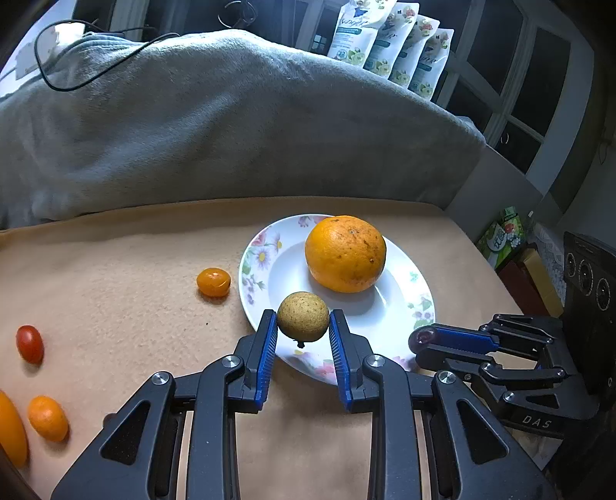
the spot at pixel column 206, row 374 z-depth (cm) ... 6.9
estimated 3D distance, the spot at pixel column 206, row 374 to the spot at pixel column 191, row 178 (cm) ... 19.2
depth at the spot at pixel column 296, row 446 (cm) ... 11.9
